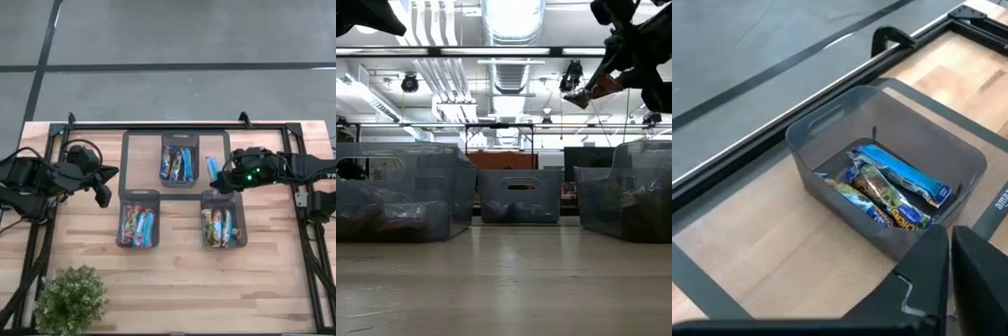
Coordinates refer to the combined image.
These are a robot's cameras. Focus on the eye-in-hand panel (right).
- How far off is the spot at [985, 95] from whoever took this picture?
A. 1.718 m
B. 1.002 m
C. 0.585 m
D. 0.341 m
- C.
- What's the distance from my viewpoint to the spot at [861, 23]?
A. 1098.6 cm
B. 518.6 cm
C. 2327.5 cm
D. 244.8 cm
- D.
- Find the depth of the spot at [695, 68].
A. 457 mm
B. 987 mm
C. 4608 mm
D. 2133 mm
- D.
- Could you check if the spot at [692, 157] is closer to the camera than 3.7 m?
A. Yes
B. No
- A.
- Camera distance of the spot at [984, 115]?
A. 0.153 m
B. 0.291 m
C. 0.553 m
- C.
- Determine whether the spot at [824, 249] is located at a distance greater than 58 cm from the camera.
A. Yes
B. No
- B.
